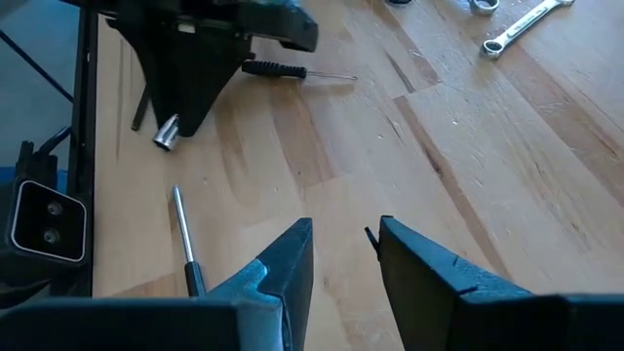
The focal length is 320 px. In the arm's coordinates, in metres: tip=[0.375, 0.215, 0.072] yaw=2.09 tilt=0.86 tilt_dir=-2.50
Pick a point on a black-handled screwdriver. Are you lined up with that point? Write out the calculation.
Black-handled screwdriver: at (292, 71)
Spot straight below the gripper: (357, 277)
Offset right in the image ≈ -0.044 m
Offset up in the image ≈ 0.161 m
Image right, in the arm's axes = (cos(yaw), sin(yaw)) = (cos(2.09), sin(2.09)) = (-0.496, 0.868)
Image up, in the arm's axes = (-sin(yaw), cos(yaw)) = (-0.868, -0.496)
Move = offset right * image right + offset up * image up = -0.044 * (-0.496, 0.868) + 0.161 * (-0.868, -0.496) = (-0.118, -0.118) m
New position = tip + move = (0.375, 0.215) + (-0.118, -0.118) = (0.257, 0.097) m
Distance to move = sqrt((-0.118)^2 + (-0.118)^2) = 0.167 m
Lined up (within 0.02 m)? 0.167 >= 0.02, so no
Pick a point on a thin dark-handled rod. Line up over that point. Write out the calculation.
Thin dark-handled rod: at (194, 277)
Spot straight below the gripper: (357, 277)
Offset right in the image ≈ -0.095 m
Offset up in the image ≈ 0.000 m
Image right, in the arm's axes = (cos(yaw), sin(yaw)) = (cos(2.09), sin(2.09)) = (-0.496, 0.868)
Image up, in the arm's axes = (-sin(yaw), cos(yaw)) = (-0.868, -0.496)
Move = offset right * image right + offset up * image up = -0.095 * (-0.496, 0.868) + 0.000 * (-0.868, -0.496) = (0.047, -0.082) m
New position = tip + move = (0.375, 0.215) + (0.047, -0.082) = (0.422, 0.133) m
Distance to move = sqrt(0.047^2 + (-0.082)^2) = 0.095 m
Lined up before moving (within 0.02 m)? 0.095 >= 0.02, so no
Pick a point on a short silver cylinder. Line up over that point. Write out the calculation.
Short silver cylinder: at (167, 132)
Spot straight below the gripper: (357, 277)
Offset right in the image ≈ -0.136 m
Offset up in the image ≈ 0.107 m
Image right, in the arm's axes = (cos(yaw), sin(yaw)) = (cos(2.09), sin(2.09)) = (-0.496, 0.868)
Image up, in the arm's axes = (-sin(yaw), cos(yaw)) = (-0.868, -0.496)
Move = offset right * image right + offset up * image up = -0.136 * (-0.496, 0.868) + 0.107 * (-0.868, -0.496) = (-0.025, -0.171) m
New position = tip + move = (0.375, 0.215) + (-0.025, -0.171) = (0.350, 0.044) m
Distance to move = sqrt((-0.025)^2 + (-0.171)^2) = 0.173 m
Lined up before moving (within 0.02 m)? 0.173 >= 0.02, so no
